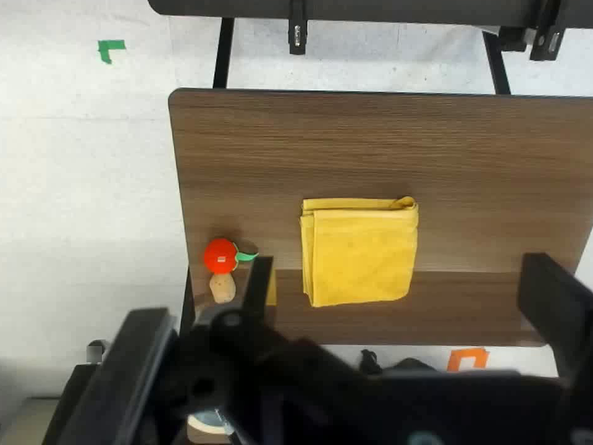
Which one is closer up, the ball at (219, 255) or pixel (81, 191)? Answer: ball at (219, 255)
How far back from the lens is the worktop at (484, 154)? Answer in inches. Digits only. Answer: 24.6
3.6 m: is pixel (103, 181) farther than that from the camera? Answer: No
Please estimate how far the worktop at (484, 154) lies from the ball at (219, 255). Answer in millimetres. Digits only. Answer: 412
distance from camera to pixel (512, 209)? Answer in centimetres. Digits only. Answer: 66.4
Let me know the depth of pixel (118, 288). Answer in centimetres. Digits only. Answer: 169.3
